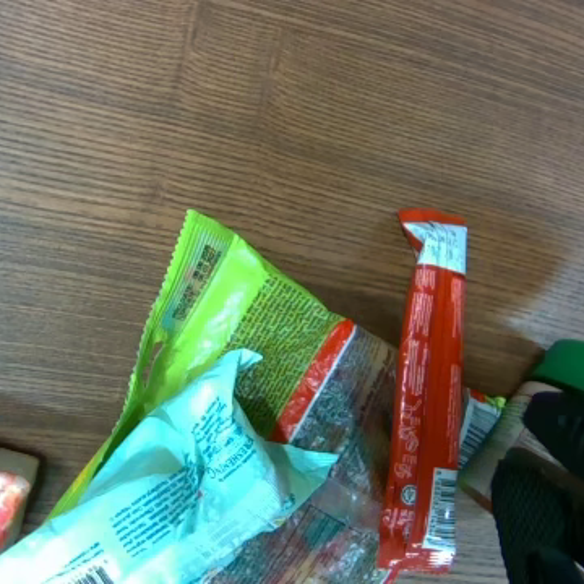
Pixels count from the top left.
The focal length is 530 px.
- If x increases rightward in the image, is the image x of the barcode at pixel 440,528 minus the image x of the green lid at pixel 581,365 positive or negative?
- negative
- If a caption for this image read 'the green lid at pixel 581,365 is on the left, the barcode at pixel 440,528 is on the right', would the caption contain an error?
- yes
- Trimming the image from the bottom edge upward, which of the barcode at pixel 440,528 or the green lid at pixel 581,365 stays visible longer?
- the green lid
